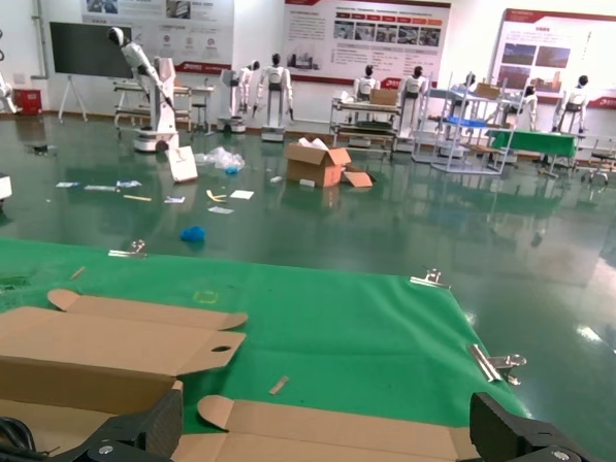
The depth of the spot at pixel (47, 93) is 21 feet.
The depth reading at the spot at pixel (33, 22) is 20 feet.
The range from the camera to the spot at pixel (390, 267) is 9 feet.
